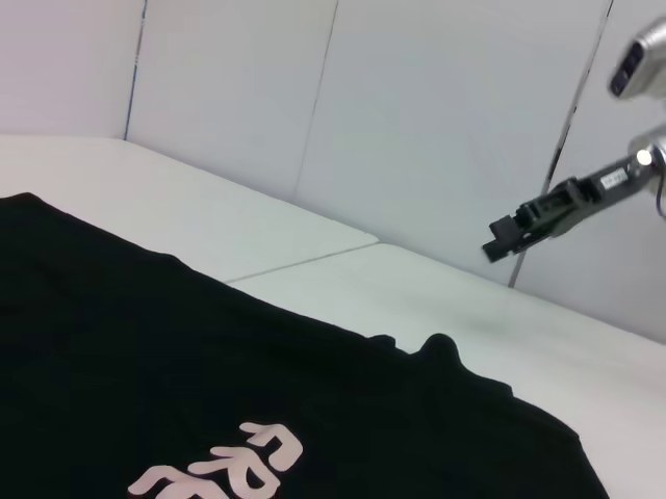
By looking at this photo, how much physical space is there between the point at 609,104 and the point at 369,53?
333 millimetres

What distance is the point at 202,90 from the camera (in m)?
1.077

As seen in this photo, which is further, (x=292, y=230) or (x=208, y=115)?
(x=208, y=115)

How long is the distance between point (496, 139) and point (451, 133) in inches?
2.52

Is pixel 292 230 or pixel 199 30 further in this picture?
pixel 199 30

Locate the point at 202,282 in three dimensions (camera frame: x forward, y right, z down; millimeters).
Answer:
(604, -118, 27)

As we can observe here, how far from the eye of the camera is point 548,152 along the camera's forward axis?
2.709 ft

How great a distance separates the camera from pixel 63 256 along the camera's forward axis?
57.8cm

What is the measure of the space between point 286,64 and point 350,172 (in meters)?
0.197

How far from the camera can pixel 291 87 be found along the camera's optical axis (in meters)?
0.995

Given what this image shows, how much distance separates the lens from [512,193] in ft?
2.815

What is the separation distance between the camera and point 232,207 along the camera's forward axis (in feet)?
2.999

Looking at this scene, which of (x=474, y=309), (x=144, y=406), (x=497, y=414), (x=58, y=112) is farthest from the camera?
(x=58, y=112)

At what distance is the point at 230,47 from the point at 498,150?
46.9cm

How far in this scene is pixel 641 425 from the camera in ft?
1.804

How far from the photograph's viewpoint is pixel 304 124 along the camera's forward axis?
0.995 m

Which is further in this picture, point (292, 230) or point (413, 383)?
point (292, 230)

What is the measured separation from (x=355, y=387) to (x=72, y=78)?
80.9cm

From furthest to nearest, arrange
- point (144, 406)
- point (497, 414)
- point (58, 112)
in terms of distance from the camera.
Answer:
point (58, 112) > point (497, 414) > point (144, 406)

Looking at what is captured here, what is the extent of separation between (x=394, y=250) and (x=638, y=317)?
0.326m

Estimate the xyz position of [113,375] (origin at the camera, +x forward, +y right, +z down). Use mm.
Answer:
(418, -139, 80)

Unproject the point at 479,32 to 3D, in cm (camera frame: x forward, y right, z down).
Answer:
(84.4, 20.2, -29.2)

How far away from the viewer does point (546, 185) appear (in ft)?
2.734
